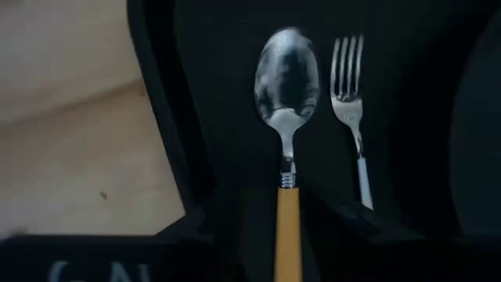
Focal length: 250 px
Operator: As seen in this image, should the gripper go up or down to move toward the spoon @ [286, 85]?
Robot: Up
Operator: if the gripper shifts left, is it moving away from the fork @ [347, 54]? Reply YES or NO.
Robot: YES
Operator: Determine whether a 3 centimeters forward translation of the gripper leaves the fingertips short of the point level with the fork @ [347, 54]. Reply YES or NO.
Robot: YES
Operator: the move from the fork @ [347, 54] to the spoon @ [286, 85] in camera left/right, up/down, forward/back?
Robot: Left: 3.8 centimeters, down: 2.0 centimeters, back: 0.6 centimeters
